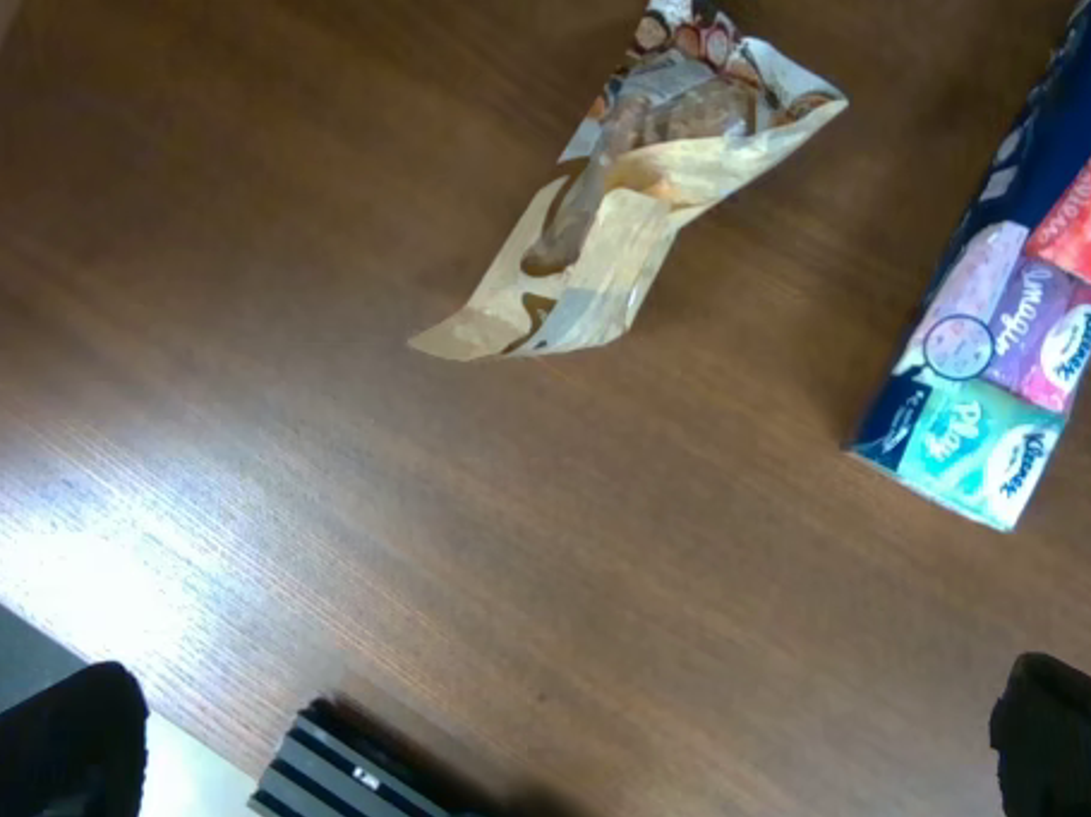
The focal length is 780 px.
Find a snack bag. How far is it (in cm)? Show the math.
Location: (708, 109)
Edge pixels: (536, 353), (757, 40)
Span in pixels = sqrt((757 - 536)**2 + (353 - 40)**2) = 383 px
Physical span ~ 16.7 cm
Depth = focal length * physical span / span in pixels = 780 * 16.7 / 383 = 34.0 cm
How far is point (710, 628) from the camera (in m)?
0.395
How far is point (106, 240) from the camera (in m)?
0.443
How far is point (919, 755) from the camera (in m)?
0.381
